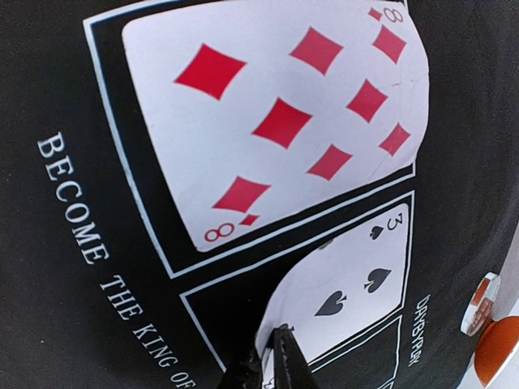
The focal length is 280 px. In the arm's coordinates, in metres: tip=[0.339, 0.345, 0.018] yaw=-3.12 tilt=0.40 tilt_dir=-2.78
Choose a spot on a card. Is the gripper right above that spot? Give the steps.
Card: at (281, 104)
Going straight down, the gripper lands at: (266, 338)
Offset right in the image ≈ 0.002 m
Offset up in the image ≈ 0.080 m
Image right, in the arm's axes = (cos(yaw), sin(yaw)) = (cos(-3.12), sin(-3.12)) = (-1.000, -0.022)
Image up, in the arm's axes = (-sin(yaw), cos(yaw)) = (0.022, -1.000)
Move = offset right × image right + offset up × image up = 0.002 × (-1.000, -0.022) + 0.080 × (0.022, -1.000) = (0.000, -0.080) m
Goal = tip + move = (0.339, 0.345) + (0.000, -0.080) = (0.339, 0.265) m
Length of the move = √(0.000² + (-0.080)²) = 0.080 m
Lined up (within 0.02 m)? 0.080 ≥ 0.02, so no
